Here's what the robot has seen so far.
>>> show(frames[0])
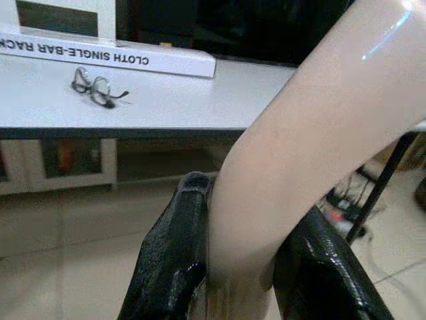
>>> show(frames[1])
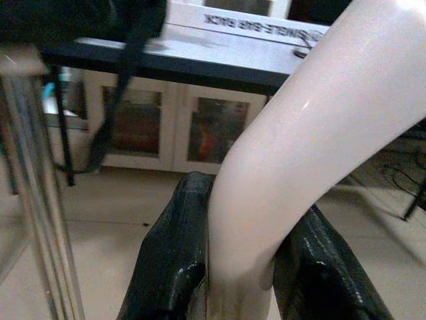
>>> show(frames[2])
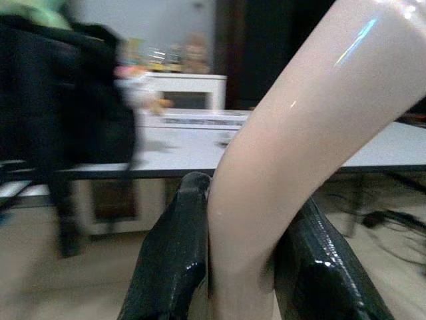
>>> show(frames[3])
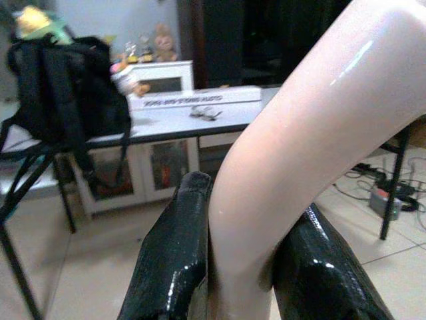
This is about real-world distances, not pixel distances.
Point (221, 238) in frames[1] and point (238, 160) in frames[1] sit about 0.019 m from each other.
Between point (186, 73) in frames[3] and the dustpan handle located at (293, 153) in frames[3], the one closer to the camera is the dustpan handle located at (293, 153) in frames[3].
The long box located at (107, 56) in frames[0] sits 0.644 m from the camera.
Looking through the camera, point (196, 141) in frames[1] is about 1.097 m away.
